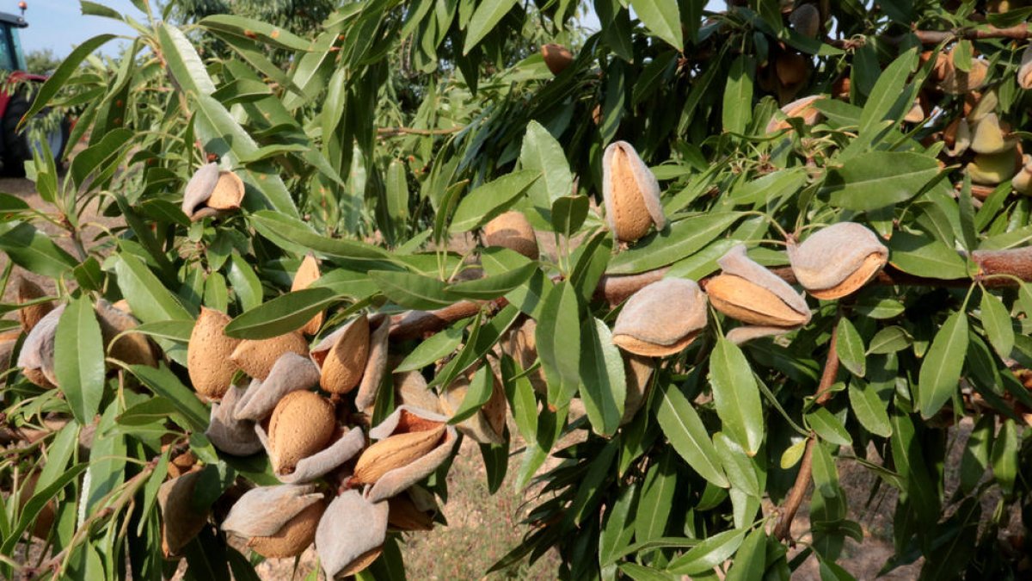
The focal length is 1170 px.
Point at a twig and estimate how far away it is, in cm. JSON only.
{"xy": [811, 441], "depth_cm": 48.4}
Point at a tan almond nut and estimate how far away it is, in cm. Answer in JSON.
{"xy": [754, 293], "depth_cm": 38.2}
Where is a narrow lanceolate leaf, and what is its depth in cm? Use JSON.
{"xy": [79, 360], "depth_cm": 40.8}
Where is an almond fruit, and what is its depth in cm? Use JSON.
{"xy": [629, 194], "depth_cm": 40.7}
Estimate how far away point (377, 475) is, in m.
0.39
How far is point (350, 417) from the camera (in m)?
0.41
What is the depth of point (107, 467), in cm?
41.8
